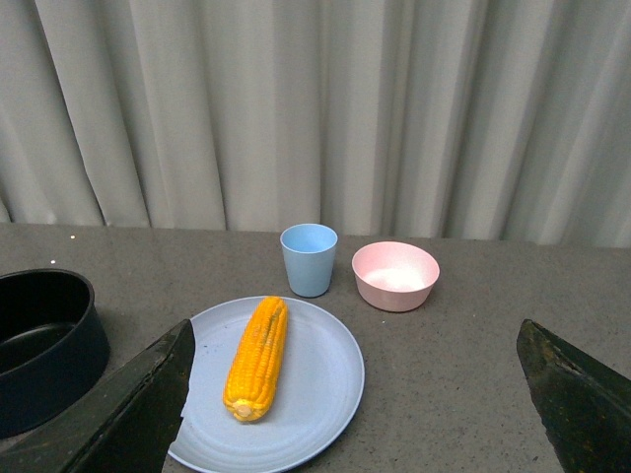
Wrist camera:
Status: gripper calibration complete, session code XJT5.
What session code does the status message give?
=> XJT5
Which is at a greater distance from the camera, the corn at <257, 358> or the spot at pixel <44, 111>?
=> the spot at pixel <44, 111>
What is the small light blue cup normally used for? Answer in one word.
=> Drinking
Is the distance from the camera to the spot at pixel <159, 225> smaller than the distance from the camera to the spot at pixel <331, 321>? (Y/N)
=> N
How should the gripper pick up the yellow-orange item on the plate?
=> Gently, across its narrow middle
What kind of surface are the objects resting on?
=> They are on a flat, grey-brown surface.
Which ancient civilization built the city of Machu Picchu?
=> The Inca
